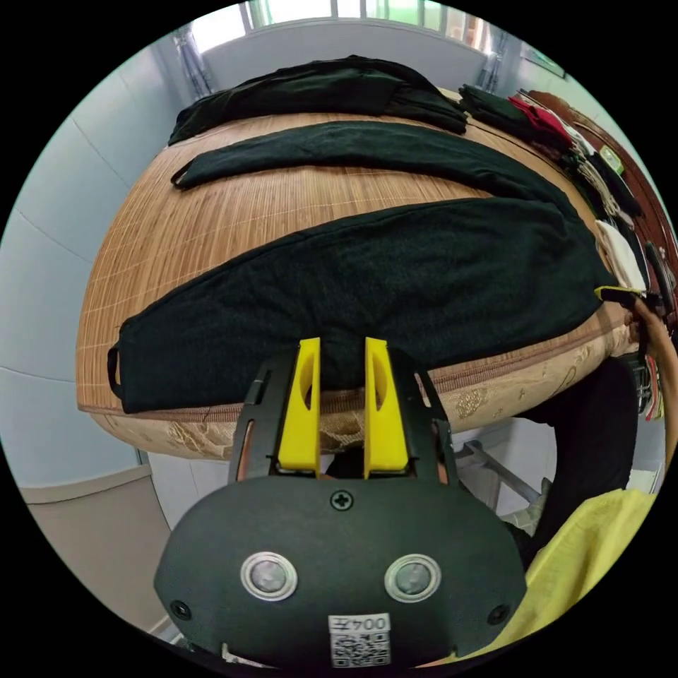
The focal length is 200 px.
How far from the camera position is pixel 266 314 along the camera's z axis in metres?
0.207

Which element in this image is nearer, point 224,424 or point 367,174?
point 224,424

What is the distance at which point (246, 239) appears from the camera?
0.804ft

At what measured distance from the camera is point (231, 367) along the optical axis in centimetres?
19.7

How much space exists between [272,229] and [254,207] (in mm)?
70

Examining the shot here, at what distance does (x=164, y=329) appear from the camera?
0.713 ft

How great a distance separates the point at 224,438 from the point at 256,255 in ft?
0.742

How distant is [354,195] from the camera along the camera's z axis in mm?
256

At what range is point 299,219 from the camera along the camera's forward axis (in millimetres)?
249

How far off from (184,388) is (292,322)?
0.164m

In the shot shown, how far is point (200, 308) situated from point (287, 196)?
21.8 centimetres

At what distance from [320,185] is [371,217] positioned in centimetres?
13.2

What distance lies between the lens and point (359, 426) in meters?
0.178

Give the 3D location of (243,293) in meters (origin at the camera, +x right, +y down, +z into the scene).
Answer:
(-0.115, -0.061, 0.215)

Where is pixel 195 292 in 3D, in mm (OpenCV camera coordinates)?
(-196, -71, 221)

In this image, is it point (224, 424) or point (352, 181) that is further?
point (352, 181)

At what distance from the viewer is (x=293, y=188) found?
264 mm

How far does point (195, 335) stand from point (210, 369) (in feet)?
0.169

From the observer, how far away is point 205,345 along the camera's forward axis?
0.206 metres

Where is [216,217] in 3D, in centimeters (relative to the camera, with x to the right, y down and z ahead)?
(-21.2, -21.9, 25.8)
